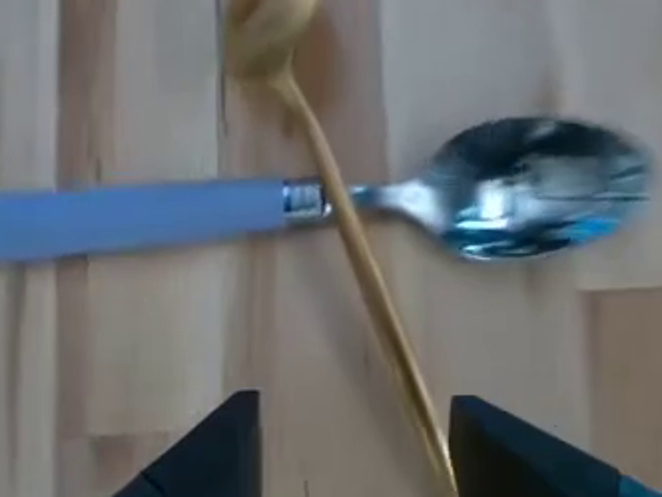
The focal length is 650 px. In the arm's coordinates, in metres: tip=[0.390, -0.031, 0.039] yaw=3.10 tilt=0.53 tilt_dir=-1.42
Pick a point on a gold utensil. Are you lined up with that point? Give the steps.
Gold utensil: pixel (377, 294)
Spot straight below the gripper: (376, 415)
Error right in the image ≈ 0.000 m
Error up in the image ≈ 0.029 m
Image right, in the arm's axes = (cos(yaw), sin(yaw)) = (cos(3.10), sin(3.10)) = (-0.999, 0.042)
Image up, in the arm's axes = (-sin(yaw), cos(yaw)) = (-0.042, -0.999)
Move = error right × image right + error up × image up = 0.000 × (-0.999, 0.042) + 0.029 × (-0.042, -0.999) = (-0.001, -0.029) m
New position = tip + move = (0.390, -0.031) + (-0.001, -0.029) = (0.389, -0.060) m
Length of the move = √((-0.001)² + (-0.029)²) = 0.029 m
Lined up (within 0.02 m)? 0.029 ≥ 0.02, so no
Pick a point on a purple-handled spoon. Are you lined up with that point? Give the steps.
Purple-handled spoon: pixel (300, 196)
Spot straight below the gripper: (376, 415)
Error right in the image ≈ -0.018 m
Error up in the image ≈ 0.052 m
Image right, in the arm's axes = (cos(yaw), sin(yaw)) = (cos(3.10), sin(3.10)) = (-0.999, 0.042)
Image up, in the arm's axes = (-sin(yaw), cos(yaw)) = (-0.042, -0.999)
Move = error right × image right + error up × image up = -0.018 × (-0.999, 0.042) + 0.052 × (-0.042, -0.999) = (0.016, -0.053) m
New position = tip + move = (0.390, -0.031) + (0.016, -0.053) = (0.406, -0.084) m
Length of the move = √(0.016² + (-0.053)²) = 0.055 m
Lined up (within 0.02 m)? 0.055 ≥ 0.02, so no
